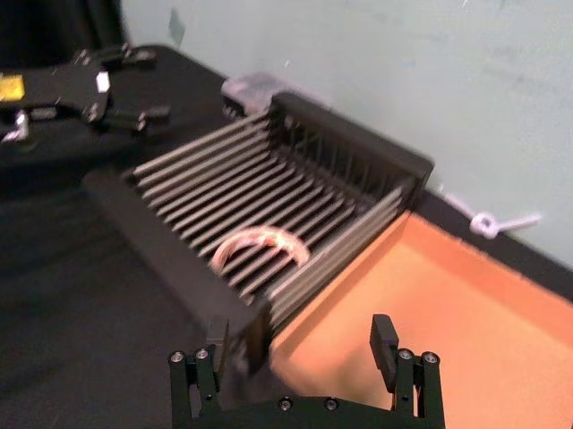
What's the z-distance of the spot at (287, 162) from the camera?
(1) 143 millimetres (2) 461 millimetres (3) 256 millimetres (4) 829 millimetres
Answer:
(2)
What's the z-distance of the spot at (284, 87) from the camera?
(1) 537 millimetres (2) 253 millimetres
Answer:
(1)
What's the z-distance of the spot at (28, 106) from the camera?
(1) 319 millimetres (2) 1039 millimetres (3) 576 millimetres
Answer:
(1)
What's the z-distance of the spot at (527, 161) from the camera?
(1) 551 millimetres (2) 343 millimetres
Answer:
(2)
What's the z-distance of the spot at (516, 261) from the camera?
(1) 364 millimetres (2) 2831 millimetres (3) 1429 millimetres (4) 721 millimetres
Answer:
(1)
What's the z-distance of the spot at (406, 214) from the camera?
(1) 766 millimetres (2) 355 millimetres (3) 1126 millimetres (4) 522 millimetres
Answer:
(2)
